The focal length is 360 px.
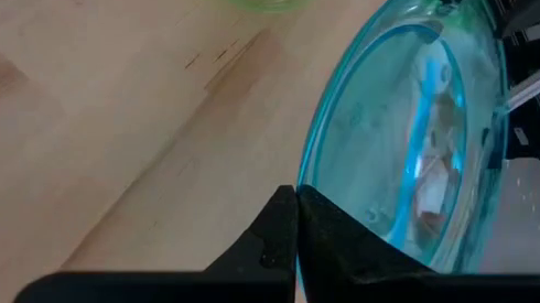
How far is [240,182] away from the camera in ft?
0.764

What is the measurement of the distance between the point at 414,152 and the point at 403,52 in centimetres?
4.2

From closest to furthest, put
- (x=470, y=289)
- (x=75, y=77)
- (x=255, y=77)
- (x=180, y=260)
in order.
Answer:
(x=470, y=289) → (x=75, y=77) → (x=180, y=260) → (x=255, y=77)

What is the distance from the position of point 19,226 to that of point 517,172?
357.8cm

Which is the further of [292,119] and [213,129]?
[292,119]

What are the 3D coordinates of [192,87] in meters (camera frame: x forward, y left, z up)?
(0.214, 0.047, 0.039)

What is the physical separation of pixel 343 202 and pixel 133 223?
0.379ft

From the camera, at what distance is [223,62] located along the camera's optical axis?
0.752 ft

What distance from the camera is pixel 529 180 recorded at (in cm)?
314.5

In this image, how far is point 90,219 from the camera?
17.5 cm

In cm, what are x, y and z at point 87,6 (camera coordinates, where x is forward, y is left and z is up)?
(17.9, 9.4, 7.5)

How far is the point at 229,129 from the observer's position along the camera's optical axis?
0.229m

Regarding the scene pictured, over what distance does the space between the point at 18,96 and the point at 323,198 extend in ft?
0.486

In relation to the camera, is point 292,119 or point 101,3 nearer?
point 101,3

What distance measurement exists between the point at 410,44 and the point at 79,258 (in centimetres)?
17.9

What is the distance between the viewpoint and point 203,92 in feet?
0.719

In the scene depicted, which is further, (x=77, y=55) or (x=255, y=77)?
(x=255, y=77)

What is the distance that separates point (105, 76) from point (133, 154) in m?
0.043

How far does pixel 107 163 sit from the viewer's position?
0.181 meters

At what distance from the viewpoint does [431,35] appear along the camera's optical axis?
0.152 metres

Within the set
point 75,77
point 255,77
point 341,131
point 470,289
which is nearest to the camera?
point 470,289

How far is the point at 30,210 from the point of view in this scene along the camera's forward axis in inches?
6.27

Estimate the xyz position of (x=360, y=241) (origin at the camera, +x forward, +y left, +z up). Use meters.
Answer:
(0.070, -0.018, -0.017)
